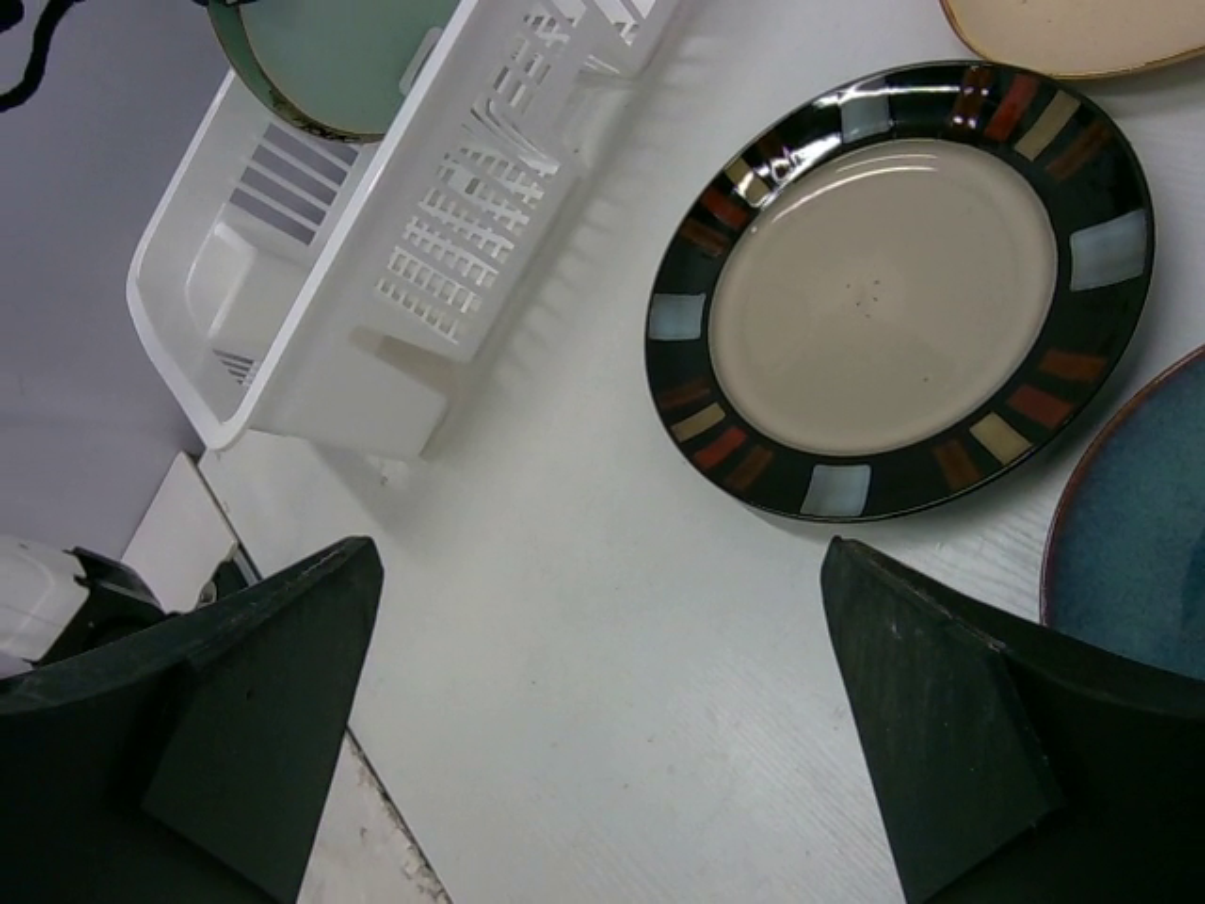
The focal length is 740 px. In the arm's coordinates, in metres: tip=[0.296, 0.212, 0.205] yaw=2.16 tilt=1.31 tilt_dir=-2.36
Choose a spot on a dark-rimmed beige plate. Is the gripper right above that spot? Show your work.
Dark-rimmed beige plate: at (885, 290)
Spot straight below the gripper: (891, 654)
Error right in the image: about 0.025 m
Error up in the image: about 0.159 m
Image right, in the arm's axes = (cos(yaw), sin(yaw)) = (cos(2.16), sin(2.16)) = (-0.556, 0.831)
Image up, in the arm's axes = (-sin(yaw), cos(yaw)) = (-0.831, -0.556)
Move = error right * image right + error up * image up = 0.025 * (-0.556, 0.831) + 0.159 * (-0.831, -0.556) = (-0.146, -0.068) m
Target = tip + move = (0.296, 0.212) + (-0.146, -0.068) = (0.150, 0.144) m
Length of the move = sqrt((-0.146)^2 + (-0.068)^2) = 0.161 m
Lined up (within 0.02 m)? 0.161 >= 0.02, so no
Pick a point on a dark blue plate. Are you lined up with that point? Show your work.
Dark blue plate: at (1149, 547)
Spot straight below the gripper: (891, 654)
Error right in the image: about 0.093 m
Error up in the image: about 0.027 m
Image right, in the arm's axes = (cos(yaw), sin(yaw)) = (cos(2.16), sin(2.16)) = (-0.556, 0.831)
Image up, in the arm's axes = (-sin(yaw), cos(yaw)) = (-0.831, -0.556)
Move = error right * image right + error up * image up = 0.093 * (-0.556, 0.831) + 0.027 * (-0.831, -0.556) = (-0.074, 0.062) m
Target = tip + move = (0.296, 0.212) + (-0.074, 0.062) = (0.222, 0.274) m
Length of the move = sqrt((-0.074)^2 + 0.062^2) = 0.097 m
Lined up (within 0.02 m)? 0.097 >= 0.02, so no
